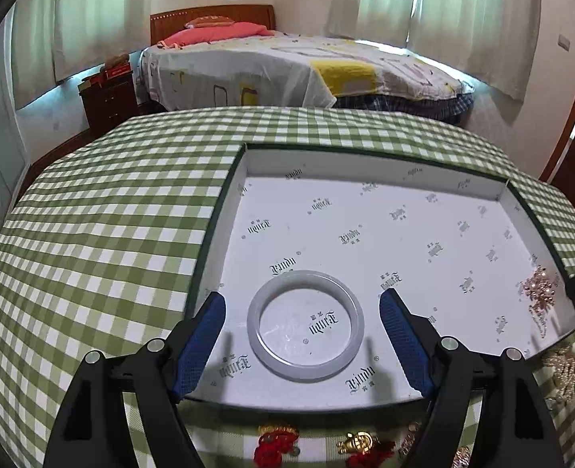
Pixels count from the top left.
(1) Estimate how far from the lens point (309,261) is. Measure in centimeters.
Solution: approximately 17.3 centimeters
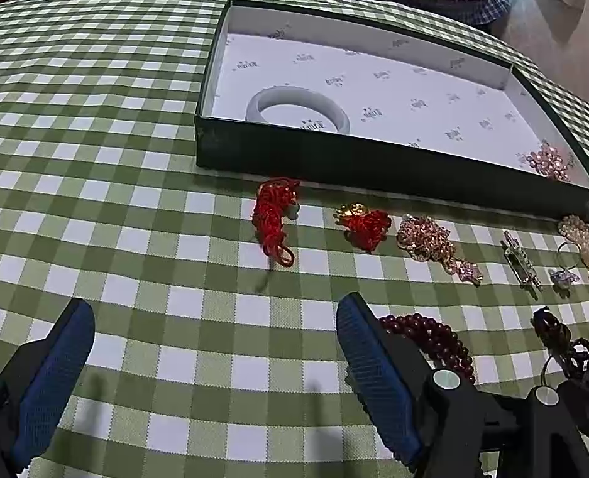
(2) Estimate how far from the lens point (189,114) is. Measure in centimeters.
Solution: approximately 23.8 centimeters
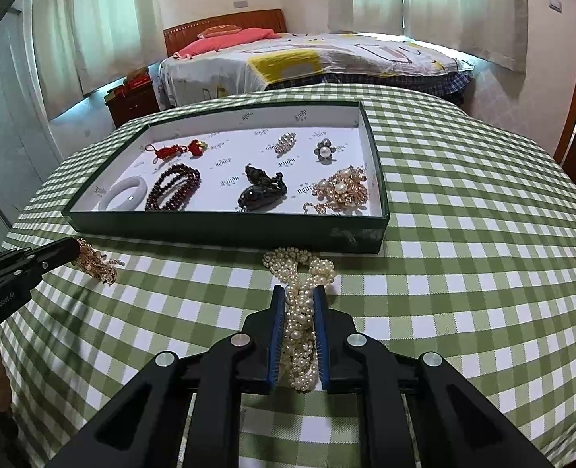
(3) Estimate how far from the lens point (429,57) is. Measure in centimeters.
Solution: approximately 86.3 centimeters
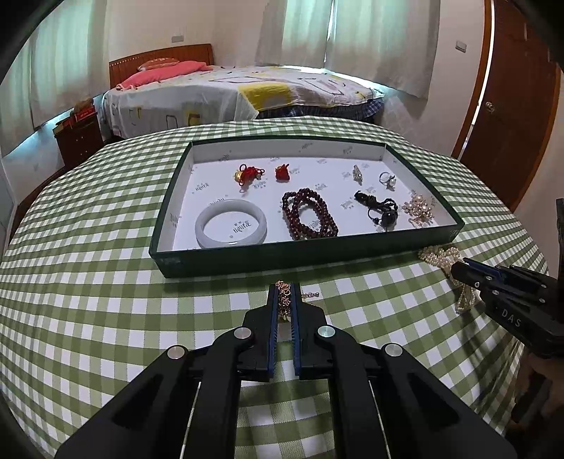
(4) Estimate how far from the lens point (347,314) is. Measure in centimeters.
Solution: approximately 15.5 centimeters
